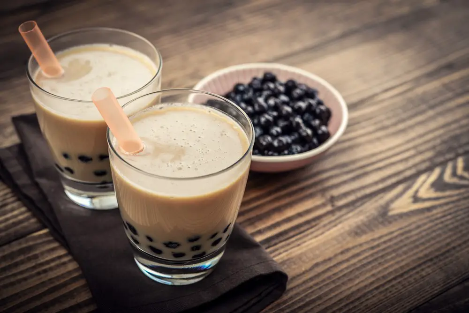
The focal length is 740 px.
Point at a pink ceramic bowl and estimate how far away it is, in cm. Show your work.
Pixel: (282, 74)
Edge pixels: (220, 70), (336, 141)
Size in the image = sqrt((336 - 220)**2 + (141 - 70)**2) = 136 px
Physical size ~ 10.3 cm
Distance = focal length * physical size / size in the image = 740 * 10.3 / 136 = 56.0 cm
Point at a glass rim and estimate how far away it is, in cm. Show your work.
Pixel: (189, 178)
Edge pixels: (107, 141), (253, 131)
Size in the image = sqrt((253 - 107)**2 + (141 - 131)**2) = 146 px
Physical size ~ 7.8 cm
Distance = focal length * physical size / size in the image = 740 * 7.8 / 146 = 39.5 cm
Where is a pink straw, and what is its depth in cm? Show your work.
Pixel: (117, 120)
Edge pixels: (97, 89), (137, 152)
Size in the image = sqrt((137 - 97)**2 + (152 - 89)**2) = 75 px
Physical size ~ 4.0 cm
Distance = focal length * physical size / size in the image = 740 * 4.0 / 75 = 39.5 cm
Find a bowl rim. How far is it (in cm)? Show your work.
Pixel: (303, 73)
Edge pixels: (224, 68), (337, 139)
Size in the image = sqrt((337 - 224)**2 + (139 - 68)**2) = 133 px
Physical size ~ 9.8 cm
Distance = focal length * physical size / size in the image = 740 * 9.8 / 133 = 54.5 cm
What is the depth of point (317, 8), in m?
0.720
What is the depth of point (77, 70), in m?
0.462
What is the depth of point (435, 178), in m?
0.522
